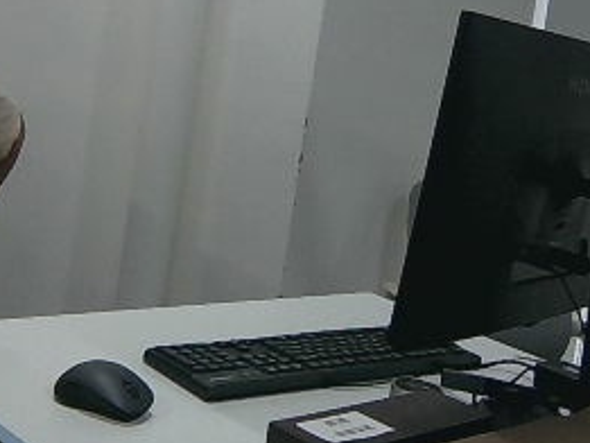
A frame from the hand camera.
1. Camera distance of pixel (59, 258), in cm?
272.8 centimeters
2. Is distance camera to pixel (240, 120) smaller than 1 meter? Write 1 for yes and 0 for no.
0
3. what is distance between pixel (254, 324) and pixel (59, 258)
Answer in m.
1.359 meters
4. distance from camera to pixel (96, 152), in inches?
106.7 inches
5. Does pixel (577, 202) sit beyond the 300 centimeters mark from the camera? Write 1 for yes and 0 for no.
0
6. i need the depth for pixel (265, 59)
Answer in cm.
246.5 centimeters
